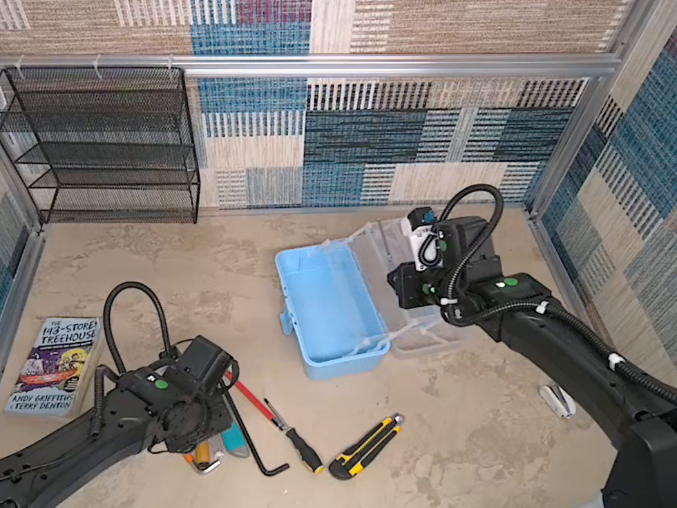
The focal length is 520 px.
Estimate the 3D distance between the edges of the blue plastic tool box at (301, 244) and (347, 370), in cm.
28.2
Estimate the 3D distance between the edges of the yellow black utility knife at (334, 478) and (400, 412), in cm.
16.4
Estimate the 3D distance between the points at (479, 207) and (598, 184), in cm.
26.9
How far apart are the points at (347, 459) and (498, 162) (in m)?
0.746
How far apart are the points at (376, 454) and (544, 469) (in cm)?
27.5
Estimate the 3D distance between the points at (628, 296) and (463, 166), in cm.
42.3
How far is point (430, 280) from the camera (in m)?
0.749
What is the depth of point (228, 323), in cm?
104.4
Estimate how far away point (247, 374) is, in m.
0.964
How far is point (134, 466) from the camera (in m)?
0.870
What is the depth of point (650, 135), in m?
0.901
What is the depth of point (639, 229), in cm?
93.8
